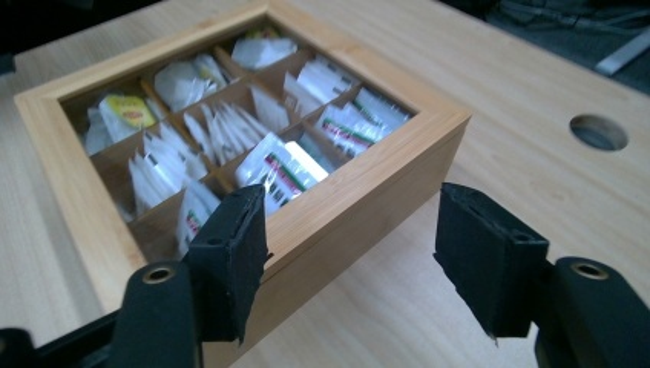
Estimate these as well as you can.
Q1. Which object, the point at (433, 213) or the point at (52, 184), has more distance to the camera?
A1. The point at (433, 213)

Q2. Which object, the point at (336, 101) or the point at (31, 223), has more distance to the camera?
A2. The point at (31, 223)

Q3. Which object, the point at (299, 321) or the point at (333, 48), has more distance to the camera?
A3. The point at (333, 48)

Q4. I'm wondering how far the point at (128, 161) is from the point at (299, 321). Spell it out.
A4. Seventeen centimetres

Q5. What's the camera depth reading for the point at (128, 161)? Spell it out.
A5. Twenty-four centimetres

